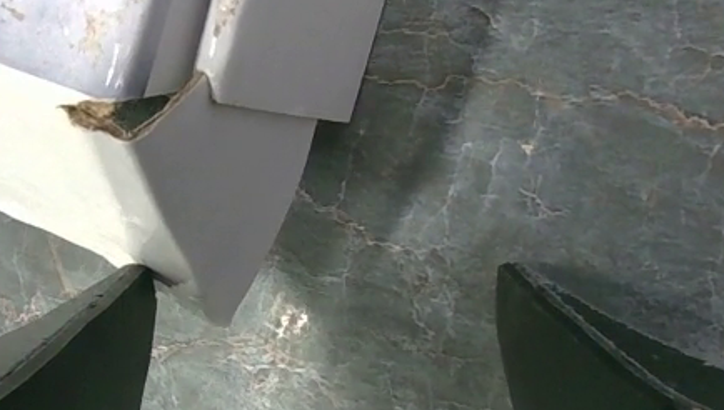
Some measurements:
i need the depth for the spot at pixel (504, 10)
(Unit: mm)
153mm

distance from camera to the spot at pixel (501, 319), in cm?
14.7cm

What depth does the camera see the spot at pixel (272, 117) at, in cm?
13.5cm

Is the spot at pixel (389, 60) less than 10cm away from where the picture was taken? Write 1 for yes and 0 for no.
0

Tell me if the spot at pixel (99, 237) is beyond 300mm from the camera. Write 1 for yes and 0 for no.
0

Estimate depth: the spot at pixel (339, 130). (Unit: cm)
16.7cm

